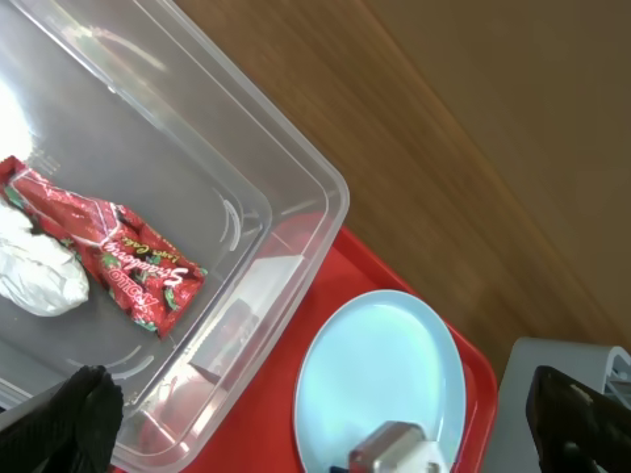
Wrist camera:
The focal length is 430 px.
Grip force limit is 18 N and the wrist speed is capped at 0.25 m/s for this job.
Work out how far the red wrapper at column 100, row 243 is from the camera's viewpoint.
Around 10.4 in
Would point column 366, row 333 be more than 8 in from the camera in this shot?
Yes
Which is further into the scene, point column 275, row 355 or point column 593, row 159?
Point column 593, row 159
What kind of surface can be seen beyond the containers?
It is a brown surface with a wood-grain look.
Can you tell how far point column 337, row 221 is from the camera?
Around 10.0 in
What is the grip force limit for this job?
18 N
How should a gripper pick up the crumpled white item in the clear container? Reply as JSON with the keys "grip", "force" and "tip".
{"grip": "pinch from above", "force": "light", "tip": "close slowly, as it may crush or tear, and keep clear of the container's walls"}
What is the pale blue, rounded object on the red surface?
A plate or shallow dish
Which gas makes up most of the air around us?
Nitrogen
